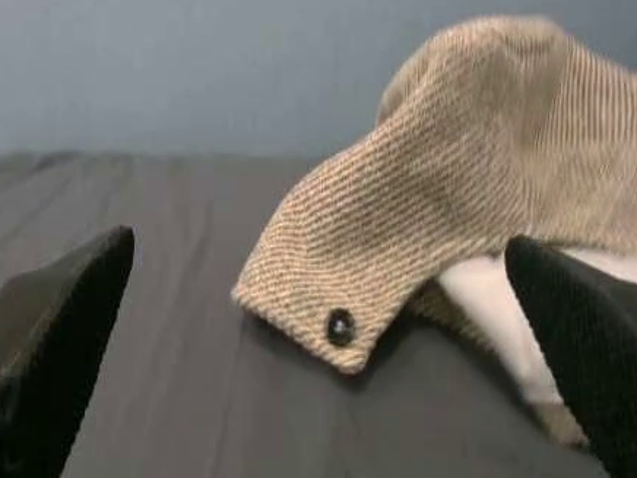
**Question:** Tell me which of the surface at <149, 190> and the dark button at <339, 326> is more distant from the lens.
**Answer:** surface at <149, 190>

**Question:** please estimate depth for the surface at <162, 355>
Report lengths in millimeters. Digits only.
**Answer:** 345

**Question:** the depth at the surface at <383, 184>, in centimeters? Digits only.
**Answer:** 32.2

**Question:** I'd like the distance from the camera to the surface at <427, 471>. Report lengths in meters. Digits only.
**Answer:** 0.272

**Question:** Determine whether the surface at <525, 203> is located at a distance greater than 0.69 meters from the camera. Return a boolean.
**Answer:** false

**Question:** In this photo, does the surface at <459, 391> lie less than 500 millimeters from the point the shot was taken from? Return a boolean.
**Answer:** true

